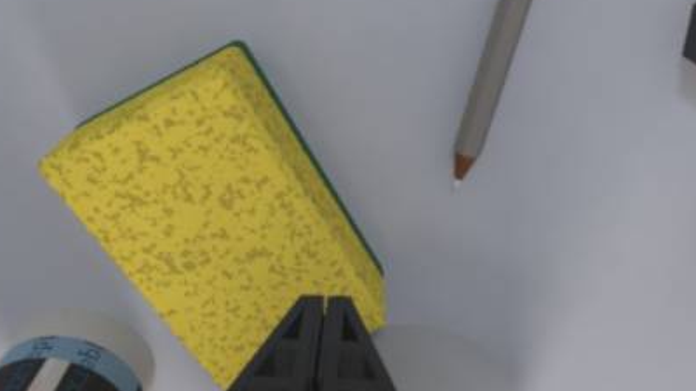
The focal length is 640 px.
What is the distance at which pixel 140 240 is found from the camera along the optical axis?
181mm

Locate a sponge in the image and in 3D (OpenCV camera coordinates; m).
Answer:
(214, 209), at (-0.037, 0.004, 0.176)

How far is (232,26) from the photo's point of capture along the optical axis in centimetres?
18.2

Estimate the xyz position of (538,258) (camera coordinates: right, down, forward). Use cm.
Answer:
(6.5, 2.1, 21.8)

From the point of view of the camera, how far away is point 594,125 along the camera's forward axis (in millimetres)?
194

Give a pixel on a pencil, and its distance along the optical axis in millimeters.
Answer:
(512, 11), 170 millimeters

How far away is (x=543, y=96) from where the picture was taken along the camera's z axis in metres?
0.190

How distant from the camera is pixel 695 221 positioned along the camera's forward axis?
21.0 centimetres

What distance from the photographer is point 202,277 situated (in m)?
0.187

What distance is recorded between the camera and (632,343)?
0.235 metres

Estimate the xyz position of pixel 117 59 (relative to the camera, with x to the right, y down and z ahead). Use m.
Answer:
(-0.067, -0.040, 0.187)

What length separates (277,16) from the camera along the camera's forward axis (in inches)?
7.09
